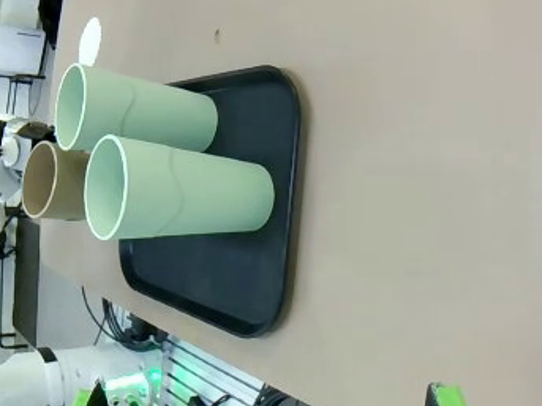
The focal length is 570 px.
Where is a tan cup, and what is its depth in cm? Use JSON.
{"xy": [56, 172], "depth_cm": 59.4}
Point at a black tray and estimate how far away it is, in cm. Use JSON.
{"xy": [225, 278], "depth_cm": 59.9}
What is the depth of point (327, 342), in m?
0.48
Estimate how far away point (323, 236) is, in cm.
48.9
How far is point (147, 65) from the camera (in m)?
0.75
